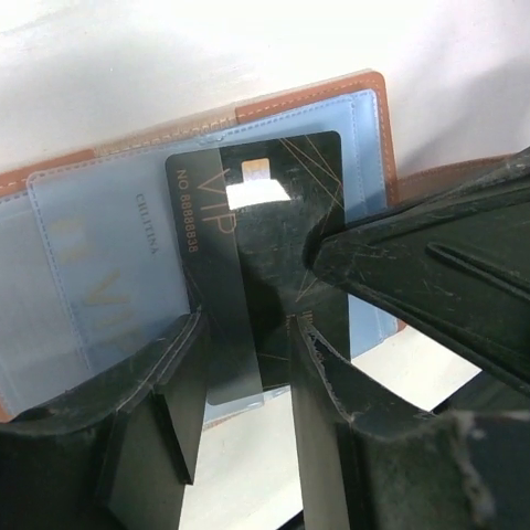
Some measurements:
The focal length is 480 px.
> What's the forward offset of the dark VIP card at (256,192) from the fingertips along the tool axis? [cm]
Roughly 3.1 cm ahead of the tips.
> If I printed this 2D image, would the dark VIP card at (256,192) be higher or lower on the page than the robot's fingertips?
The dark VIP card at (256,192) is higher in the 2D image.
